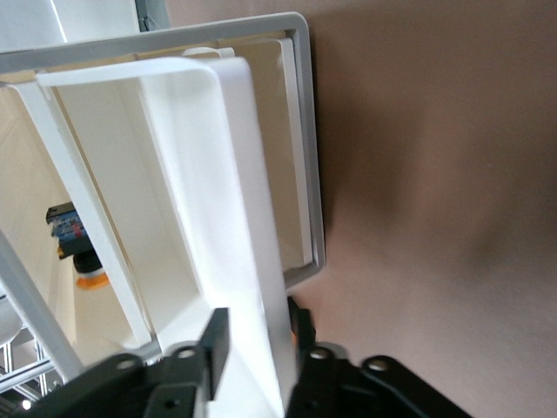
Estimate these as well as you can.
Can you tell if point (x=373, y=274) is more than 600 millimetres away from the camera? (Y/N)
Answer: N.
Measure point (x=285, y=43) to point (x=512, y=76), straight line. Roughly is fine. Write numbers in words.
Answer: One hundred eighty-six millimetres.
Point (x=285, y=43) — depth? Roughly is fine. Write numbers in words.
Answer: Two hundred ninety-seven millimetres.
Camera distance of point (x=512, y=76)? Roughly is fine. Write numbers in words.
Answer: One hundred seventy-seven millimetres.
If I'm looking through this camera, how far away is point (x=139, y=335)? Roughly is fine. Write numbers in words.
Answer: Three hundred twenty-three millimetres.
